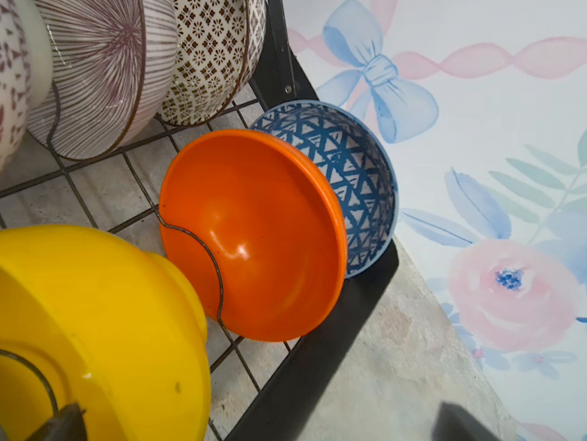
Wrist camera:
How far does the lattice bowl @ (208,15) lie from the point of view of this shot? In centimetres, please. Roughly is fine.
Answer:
around 24 cm
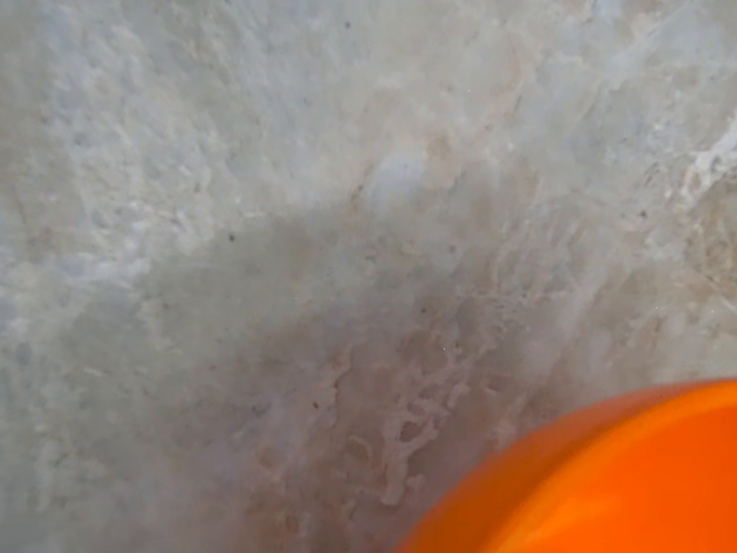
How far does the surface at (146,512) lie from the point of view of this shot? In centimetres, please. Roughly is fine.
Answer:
around 11 cm
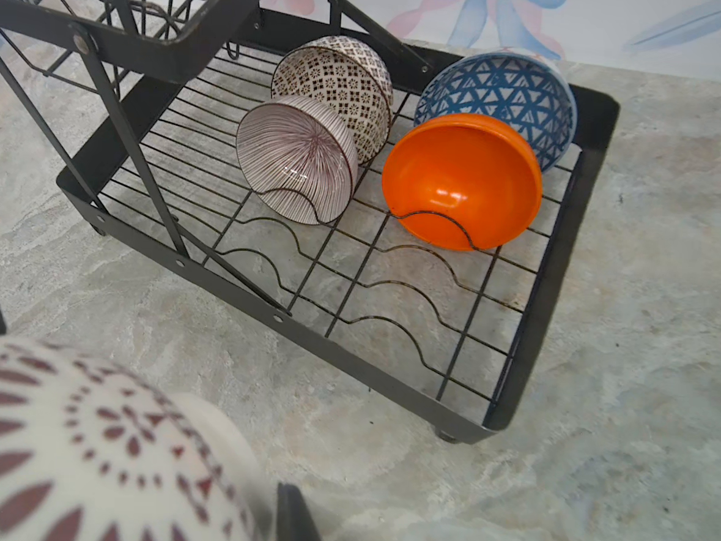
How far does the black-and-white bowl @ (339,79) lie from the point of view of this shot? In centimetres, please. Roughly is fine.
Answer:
around 35 cm
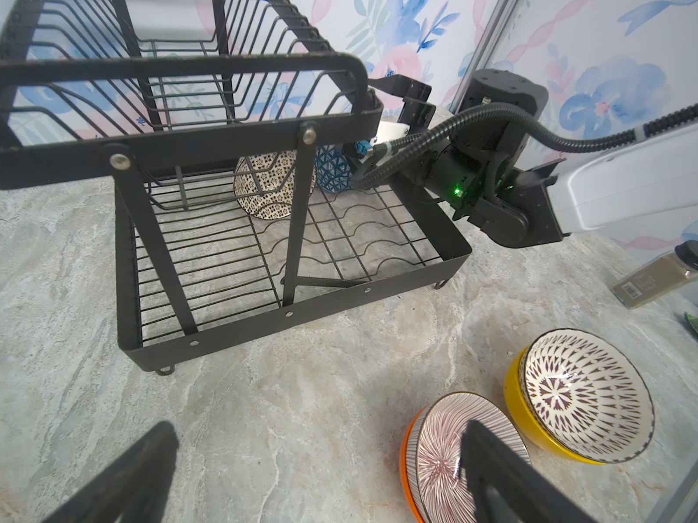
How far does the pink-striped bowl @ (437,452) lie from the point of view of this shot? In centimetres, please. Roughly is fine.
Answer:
around 29 cm
